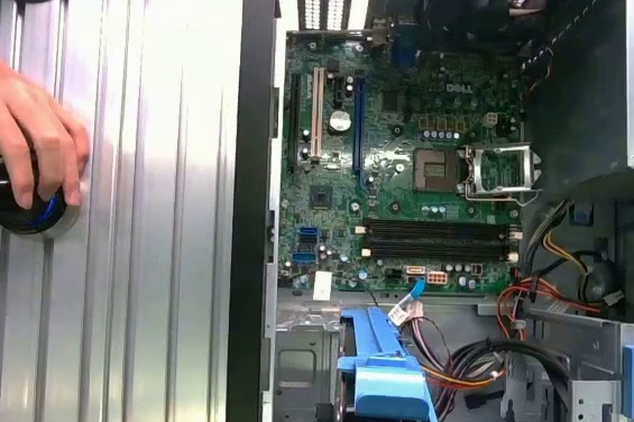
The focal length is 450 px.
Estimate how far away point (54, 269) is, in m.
0.415
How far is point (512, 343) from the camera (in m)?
0.377
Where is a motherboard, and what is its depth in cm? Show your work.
Pixel: (409, 163)
Endpoints: (404, 287), (412, 27)
Size in the image = sqrt((412 - 404)**2 + (287 - 27)**2) = 260 px
True size ~ 23.3 cm
Depth = focal length * true size / size in the image = 450 * 23.3 / 260 = 40.3 cm
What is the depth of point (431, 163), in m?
0.428
